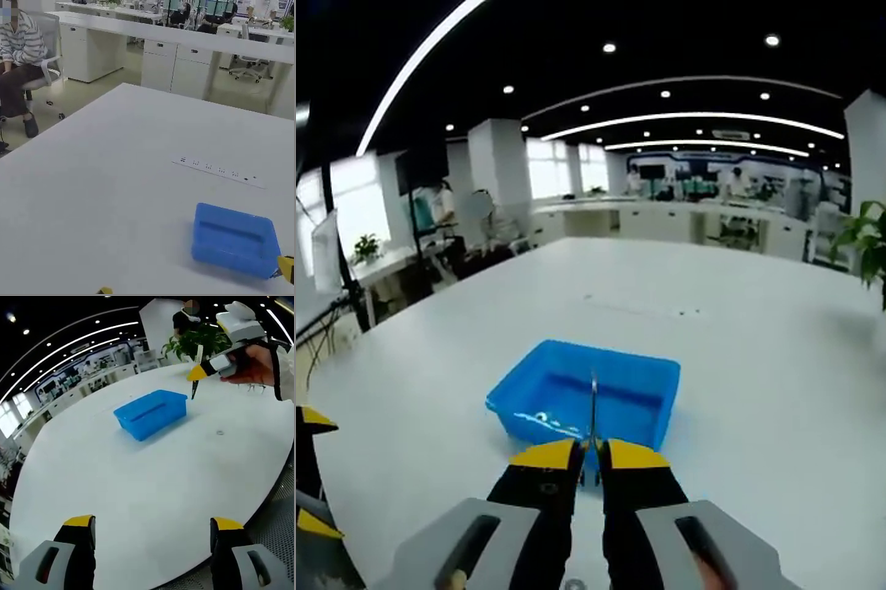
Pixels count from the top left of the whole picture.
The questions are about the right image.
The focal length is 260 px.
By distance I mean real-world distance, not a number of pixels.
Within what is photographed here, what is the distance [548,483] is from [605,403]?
8.73 inches

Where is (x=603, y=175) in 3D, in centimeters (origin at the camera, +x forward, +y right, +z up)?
(585.8, 28.7, 293.0)

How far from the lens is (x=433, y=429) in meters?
0.24

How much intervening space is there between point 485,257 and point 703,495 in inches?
90.40

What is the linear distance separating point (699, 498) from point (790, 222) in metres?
2.50

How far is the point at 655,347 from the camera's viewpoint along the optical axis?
0.36 meters

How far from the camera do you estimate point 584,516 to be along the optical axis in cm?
15.3

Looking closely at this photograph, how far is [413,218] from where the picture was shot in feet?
4.67

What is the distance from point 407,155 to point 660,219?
2.32 metres

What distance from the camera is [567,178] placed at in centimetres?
588.3

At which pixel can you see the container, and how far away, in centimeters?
(561, 385), 30.5 centimeters

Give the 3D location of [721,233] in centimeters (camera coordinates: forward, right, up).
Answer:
(395.9, 222.5, 107.1)

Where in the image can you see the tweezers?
(594,400)

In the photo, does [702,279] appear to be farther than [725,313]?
Yes

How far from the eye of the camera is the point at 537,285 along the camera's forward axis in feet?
2.11

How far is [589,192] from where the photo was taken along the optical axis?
5639 mm

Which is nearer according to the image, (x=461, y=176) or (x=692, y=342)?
(x=692, y=342)

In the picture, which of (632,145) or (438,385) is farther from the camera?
(632,145)

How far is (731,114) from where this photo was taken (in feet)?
10.16
